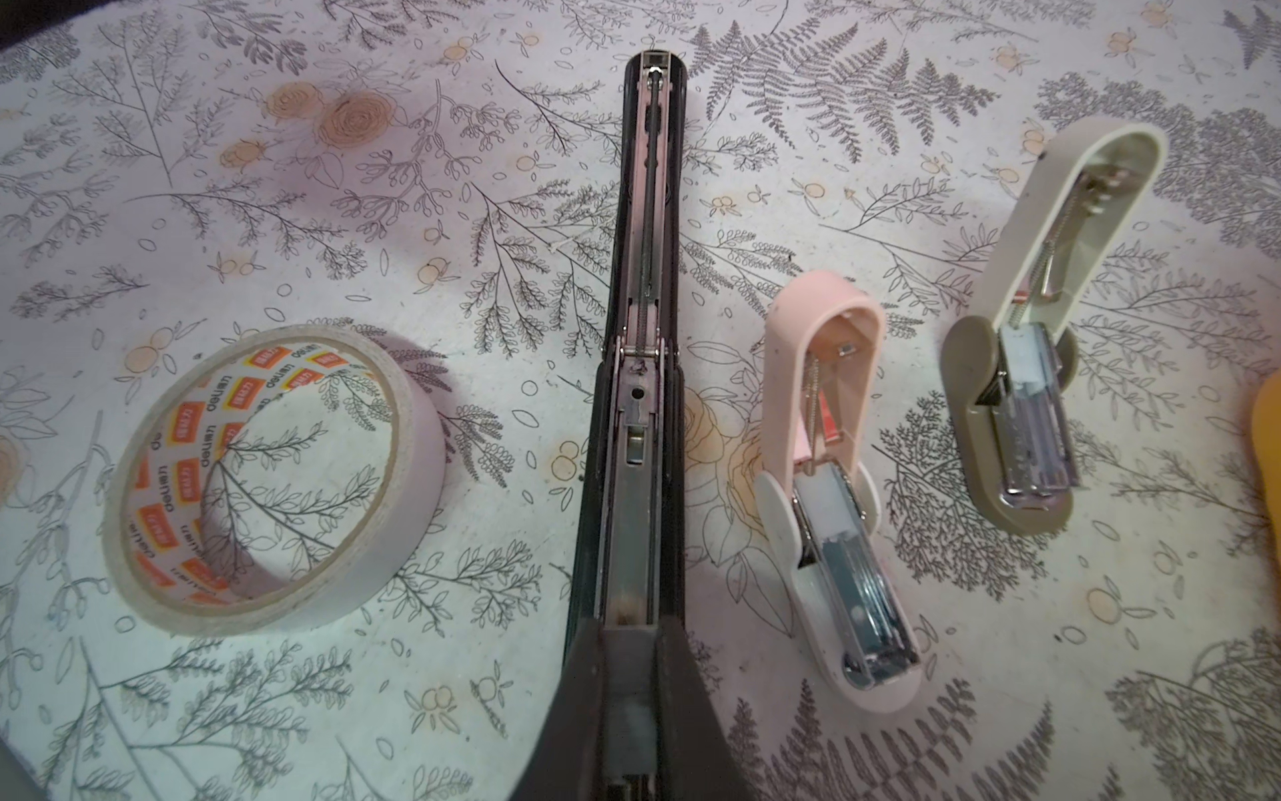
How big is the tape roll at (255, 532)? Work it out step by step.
Real size ≈ 9.3 cm
Edges: (169, 390), (373, 594)
Size in the image = √((373 − 169)² + (594 − 390)²) = 288 px
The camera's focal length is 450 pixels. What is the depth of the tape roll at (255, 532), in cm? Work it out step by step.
Distance from the camera = focal length × real size / size in the image = 450 × 9.3 / 288 = 14.5 cm
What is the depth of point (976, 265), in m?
0.18
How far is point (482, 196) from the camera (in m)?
0.21
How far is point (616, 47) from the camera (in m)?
0.25
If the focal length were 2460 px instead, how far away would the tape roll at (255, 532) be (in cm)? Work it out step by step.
Distance from the camera = focal length × real size / size in the image = 2460 × 9.3 / 288 = 79.4 cm
